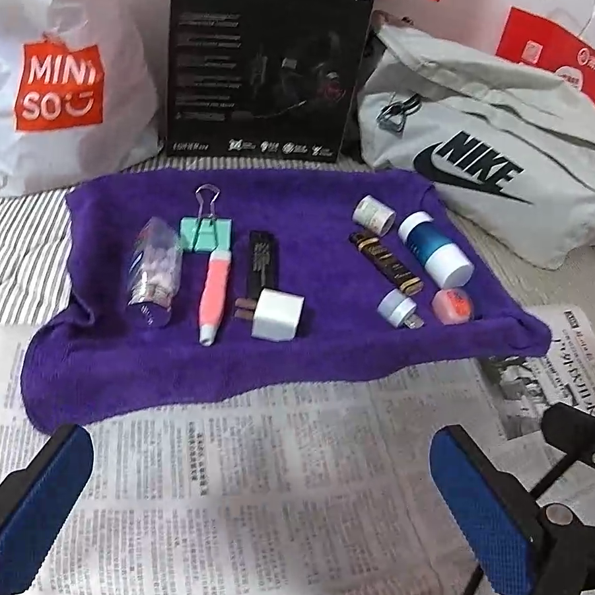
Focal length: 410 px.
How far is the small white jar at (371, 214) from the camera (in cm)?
39.0
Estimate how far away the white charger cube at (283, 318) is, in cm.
26.4
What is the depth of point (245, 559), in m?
0.184
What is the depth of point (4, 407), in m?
0.221
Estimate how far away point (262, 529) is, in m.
0.197
